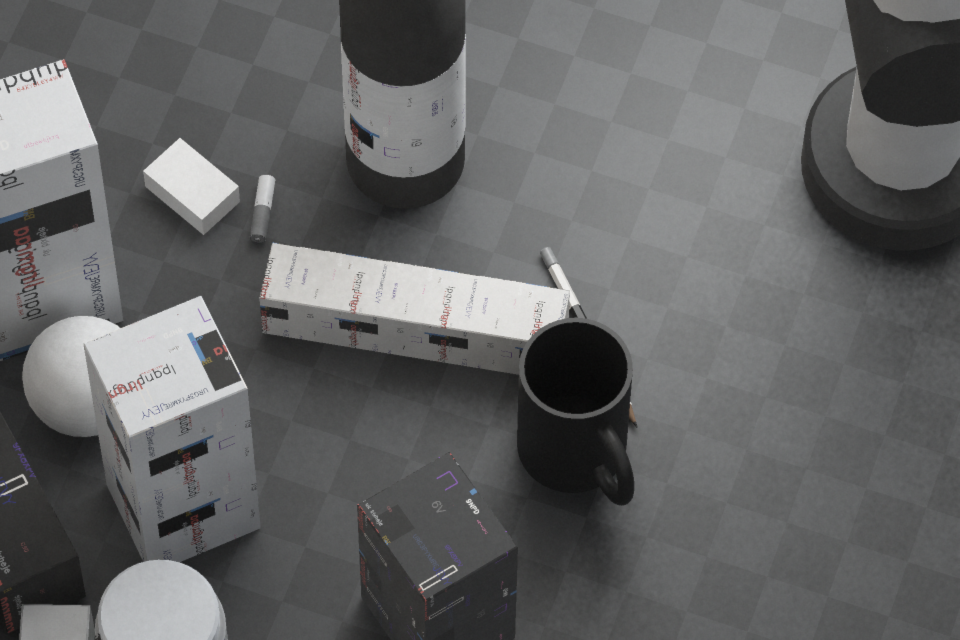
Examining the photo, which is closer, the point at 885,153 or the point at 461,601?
the point at 461,601

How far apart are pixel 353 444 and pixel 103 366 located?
0.238 meters

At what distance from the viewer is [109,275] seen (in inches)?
102.54

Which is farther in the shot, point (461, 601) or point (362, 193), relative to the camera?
point (362, 193)

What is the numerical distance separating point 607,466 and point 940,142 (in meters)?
0.288

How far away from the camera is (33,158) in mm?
2462

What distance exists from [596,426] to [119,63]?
0.437 metres

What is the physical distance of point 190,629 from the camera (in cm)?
243.8

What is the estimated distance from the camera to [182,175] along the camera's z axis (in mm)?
2687

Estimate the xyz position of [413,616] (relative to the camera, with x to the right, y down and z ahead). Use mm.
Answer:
(-39, 172, 2474)

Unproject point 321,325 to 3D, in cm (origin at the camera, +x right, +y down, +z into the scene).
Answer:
(-9.8, 0.3, 263.3)

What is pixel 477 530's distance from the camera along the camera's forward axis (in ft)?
8.038

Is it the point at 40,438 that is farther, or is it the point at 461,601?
the point at 40,438

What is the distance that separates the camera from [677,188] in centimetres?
270.8

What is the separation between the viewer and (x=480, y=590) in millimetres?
2466

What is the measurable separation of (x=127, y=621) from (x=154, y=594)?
23 mm

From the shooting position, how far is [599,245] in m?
2.688
